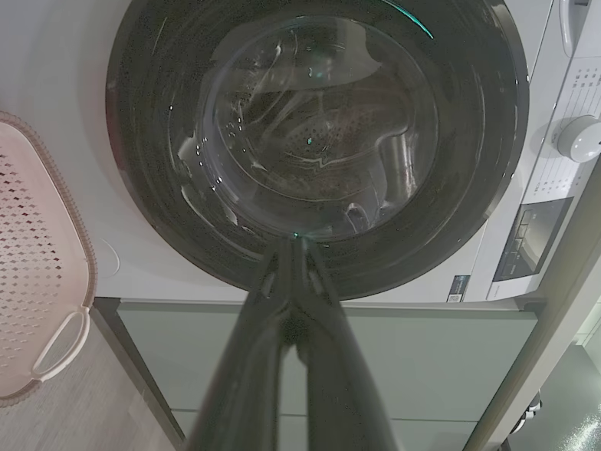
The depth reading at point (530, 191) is 19.6 inches.
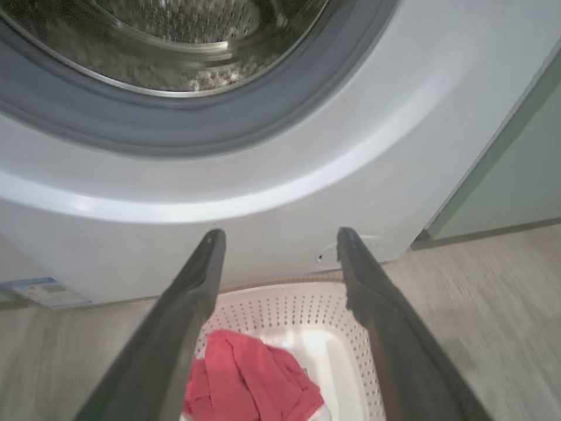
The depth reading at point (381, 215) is 14.9 inches.
